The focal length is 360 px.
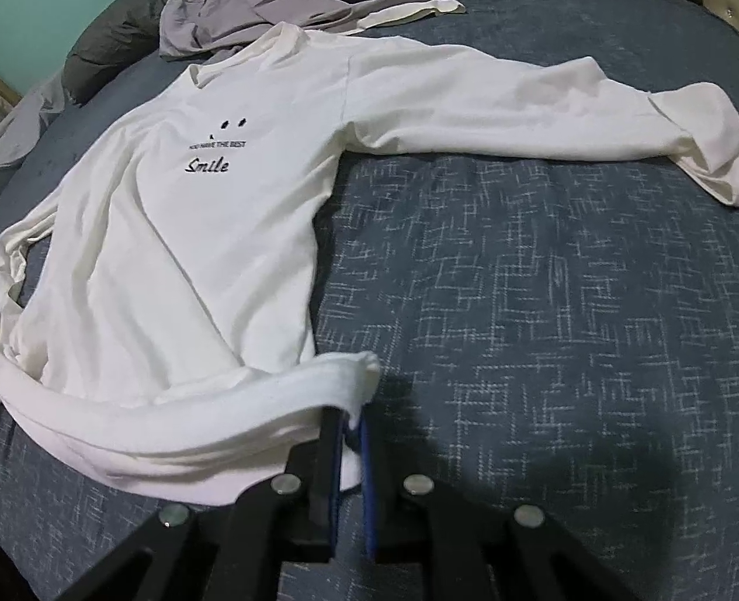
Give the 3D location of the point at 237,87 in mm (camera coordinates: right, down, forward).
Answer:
(-143, -241, 334)

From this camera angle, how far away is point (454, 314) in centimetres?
16.6

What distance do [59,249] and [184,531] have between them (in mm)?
410

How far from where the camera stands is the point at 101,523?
14.4cm

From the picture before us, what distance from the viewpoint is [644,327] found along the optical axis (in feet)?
0.435

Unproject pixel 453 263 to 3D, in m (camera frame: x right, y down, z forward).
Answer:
(0.043, -0.019, 0.182)

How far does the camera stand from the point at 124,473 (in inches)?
5.85

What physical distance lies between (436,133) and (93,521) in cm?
34.2

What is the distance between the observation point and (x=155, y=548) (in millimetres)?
51

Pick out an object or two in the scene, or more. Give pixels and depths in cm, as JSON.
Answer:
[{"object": "white long-sleeved cotton shirt", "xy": [187, 249], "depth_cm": 23.2}]

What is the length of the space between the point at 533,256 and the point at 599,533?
0.436ft

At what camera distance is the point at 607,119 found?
19.9 cm

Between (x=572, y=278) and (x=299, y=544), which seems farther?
(x=572, y=278)

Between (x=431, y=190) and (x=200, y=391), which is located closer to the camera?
(x=200, y=391)

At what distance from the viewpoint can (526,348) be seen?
0.482 ft

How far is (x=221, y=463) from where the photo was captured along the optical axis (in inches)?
5.66

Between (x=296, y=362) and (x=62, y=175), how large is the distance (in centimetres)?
64.0
